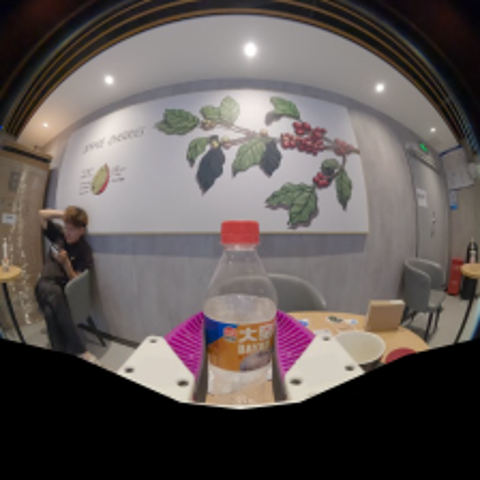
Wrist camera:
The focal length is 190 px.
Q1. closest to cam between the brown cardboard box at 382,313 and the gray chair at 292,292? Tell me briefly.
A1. It looks like the brown cardboard box is nearer.

